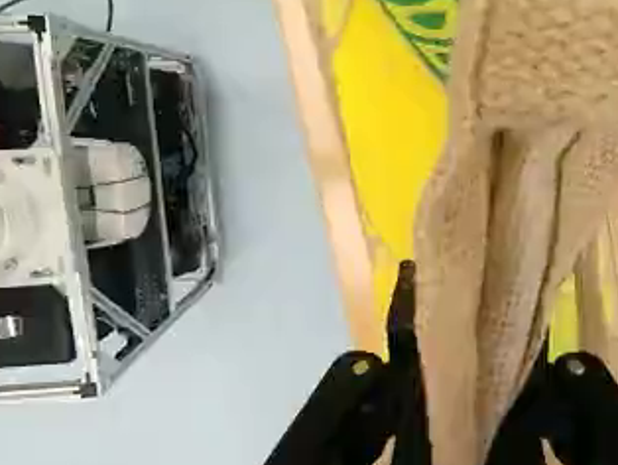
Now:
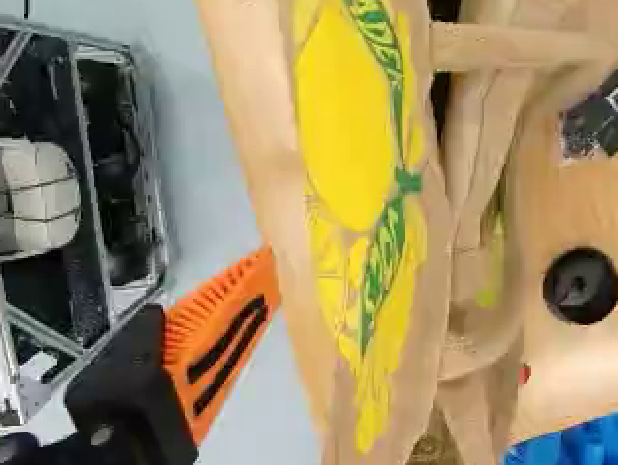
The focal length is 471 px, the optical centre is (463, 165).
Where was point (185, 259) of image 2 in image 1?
[231, 254]
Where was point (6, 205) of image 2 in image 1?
[90, 199]
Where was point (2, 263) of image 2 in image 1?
[88, 249]
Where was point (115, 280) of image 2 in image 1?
[174, 271]
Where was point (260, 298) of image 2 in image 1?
moved
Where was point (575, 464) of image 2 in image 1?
hidden
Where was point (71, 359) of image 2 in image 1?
[139, 340]
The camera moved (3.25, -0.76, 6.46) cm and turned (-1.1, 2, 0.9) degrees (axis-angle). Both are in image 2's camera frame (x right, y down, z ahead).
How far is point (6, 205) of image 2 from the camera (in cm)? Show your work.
In image 1: (90, 199)
Lens distortion: too large to triangulate
Estimated depth ≈ 66.5 cm
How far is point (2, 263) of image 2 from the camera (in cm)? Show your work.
In image 1: (88, 249)
Lens distortion: too large to triangulate
Estimated depth ≈ 69.5 cm
